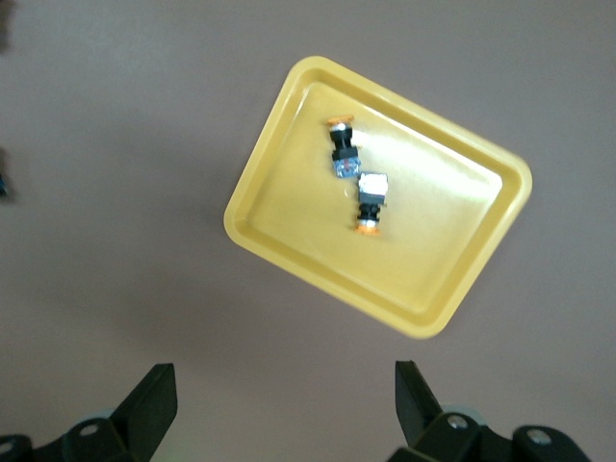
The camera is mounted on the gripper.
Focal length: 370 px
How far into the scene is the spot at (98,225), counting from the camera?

55.2 centimeters.

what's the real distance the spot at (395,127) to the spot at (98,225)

44.9 centimeters.

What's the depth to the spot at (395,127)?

48.2 centimeters.

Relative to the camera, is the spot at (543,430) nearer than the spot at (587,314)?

Yes.

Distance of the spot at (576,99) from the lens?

45.1 centimeters.

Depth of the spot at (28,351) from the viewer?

60.3 centimeters.

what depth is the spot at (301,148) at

50.0 centimeters.

